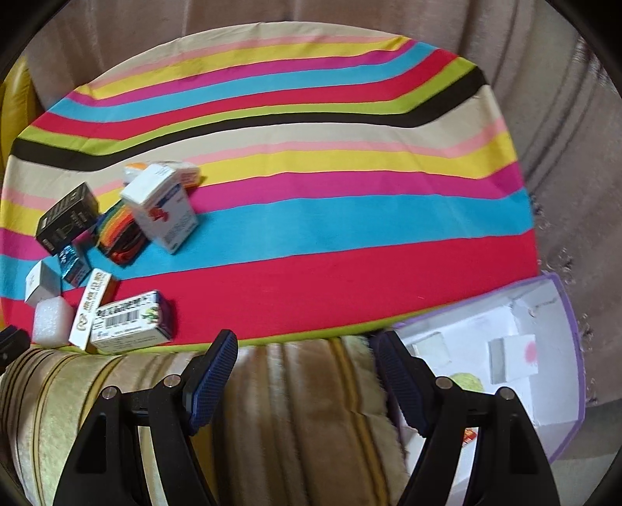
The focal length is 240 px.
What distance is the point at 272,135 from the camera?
28.9 cm

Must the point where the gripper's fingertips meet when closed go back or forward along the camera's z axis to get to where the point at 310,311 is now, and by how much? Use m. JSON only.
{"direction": "forward", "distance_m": 0.046}

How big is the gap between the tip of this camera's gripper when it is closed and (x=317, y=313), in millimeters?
45

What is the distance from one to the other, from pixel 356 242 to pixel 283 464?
0.176 metres

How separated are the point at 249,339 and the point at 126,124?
489 millimetres

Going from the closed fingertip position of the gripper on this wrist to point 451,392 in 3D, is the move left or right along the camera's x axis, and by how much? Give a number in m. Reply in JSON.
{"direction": "right", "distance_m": 0.051}

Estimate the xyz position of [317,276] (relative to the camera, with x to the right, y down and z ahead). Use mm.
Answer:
(8, 6, 189)

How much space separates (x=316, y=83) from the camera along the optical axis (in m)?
0.374

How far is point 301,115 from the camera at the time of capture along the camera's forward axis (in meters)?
0.324

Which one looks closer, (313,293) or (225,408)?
(225,408)

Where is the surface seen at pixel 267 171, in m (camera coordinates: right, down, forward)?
(-0.044, -0.107, 0.248)

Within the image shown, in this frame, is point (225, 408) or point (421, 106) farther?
point (421, 106)

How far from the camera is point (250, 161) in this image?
0.258m

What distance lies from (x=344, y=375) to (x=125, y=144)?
0.483 metres

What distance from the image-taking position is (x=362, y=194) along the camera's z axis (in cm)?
23.7

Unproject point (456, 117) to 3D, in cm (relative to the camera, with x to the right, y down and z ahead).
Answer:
(24.5, -24.6, 27.8)

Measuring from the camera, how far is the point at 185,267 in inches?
7.40

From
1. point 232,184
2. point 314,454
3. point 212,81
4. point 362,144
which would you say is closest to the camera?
point 314,454

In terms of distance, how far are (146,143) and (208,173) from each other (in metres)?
0.188

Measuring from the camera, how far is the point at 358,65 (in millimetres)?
372

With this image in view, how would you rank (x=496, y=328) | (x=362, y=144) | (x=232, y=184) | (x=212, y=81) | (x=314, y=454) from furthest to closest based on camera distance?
(x=212, y=81) > (x=362, y=144) > (x=232, y=184) > (x=496, y=328) > (x=314, y=454)

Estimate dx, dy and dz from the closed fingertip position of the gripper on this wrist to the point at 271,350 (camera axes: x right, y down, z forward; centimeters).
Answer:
(-2.4, 1.7, 2.1)

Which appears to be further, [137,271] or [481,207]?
[481,207]

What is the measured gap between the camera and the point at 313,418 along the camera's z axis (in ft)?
0.349

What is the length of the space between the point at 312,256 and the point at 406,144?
0.243 meters

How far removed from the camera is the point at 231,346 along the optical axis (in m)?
0.099

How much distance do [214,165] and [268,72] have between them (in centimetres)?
30.8
